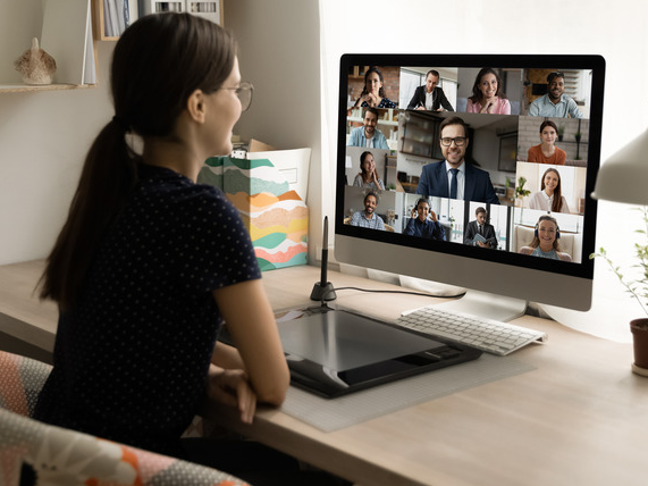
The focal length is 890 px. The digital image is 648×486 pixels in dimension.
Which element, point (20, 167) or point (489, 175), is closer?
point (489, 175)

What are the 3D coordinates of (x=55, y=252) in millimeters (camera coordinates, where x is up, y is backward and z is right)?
(-15, -1383, -419)

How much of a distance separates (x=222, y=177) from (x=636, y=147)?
4.10ft

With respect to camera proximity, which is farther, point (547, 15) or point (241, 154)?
point (241, 154)

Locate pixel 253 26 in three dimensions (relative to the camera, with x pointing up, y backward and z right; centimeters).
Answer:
(62, -255, -20)

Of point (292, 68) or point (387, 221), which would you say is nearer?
point (387, 221)

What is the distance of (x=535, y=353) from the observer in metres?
1.62

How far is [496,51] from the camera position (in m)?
1.91

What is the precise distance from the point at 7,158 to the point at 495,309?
130 cm

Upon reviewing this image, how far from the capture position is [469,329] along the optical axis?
172cm

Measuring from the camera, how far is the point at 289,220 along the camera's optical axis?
7.65 ft

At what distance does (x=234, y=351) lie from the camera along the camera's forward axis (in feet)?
4.92

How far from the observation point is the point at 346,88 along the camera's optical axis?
1932mm

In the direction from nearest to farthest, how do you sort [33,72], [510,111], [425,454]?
[425,454]
[510,111]
[33,72]

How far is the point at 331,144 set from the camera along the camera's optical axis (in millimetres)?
2346

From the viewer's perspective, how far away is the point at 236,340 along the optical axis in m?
1.31

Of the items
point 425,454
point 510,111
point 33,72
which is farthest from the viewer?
point 33,72

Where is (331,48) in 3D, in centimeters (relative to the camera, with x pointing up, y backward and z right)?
(50, -230, 2)

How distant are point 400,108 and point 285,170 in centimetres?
56

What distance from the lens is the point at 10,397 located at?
57.8 inches

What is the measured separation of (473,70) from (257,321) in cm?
70

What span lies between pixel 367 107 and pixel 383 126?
0.20 feet

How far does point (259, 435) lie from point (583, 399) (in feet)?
1.68
